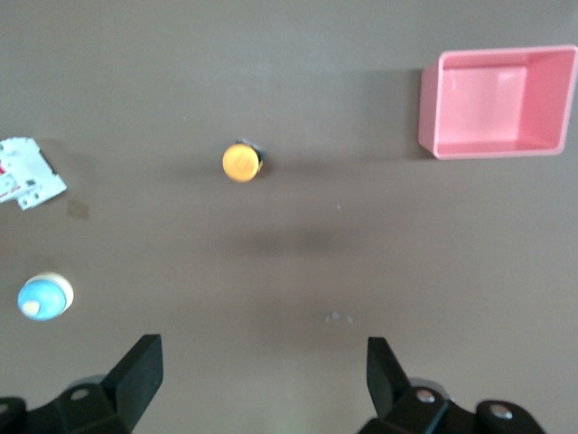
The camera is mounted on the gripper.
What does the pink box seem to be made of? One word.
Plastic
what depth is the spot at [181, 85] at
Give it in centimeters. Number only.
42.8
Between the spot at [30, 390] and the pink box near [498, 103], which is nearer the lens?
pink box near [498, 103]
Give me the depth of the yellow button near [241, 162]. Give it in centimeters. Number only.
37.8
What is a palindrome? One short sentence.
A palindrome is a word or phrase that reads the same forwards and backwards.
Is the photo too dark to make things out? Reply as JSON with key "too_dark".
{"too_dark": false}
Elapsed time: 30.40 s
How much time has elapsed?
30.40 s
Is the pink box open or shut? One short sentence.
The pink box is open at the top.
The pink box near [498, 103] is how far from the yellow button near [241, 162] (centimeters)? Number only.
33.1
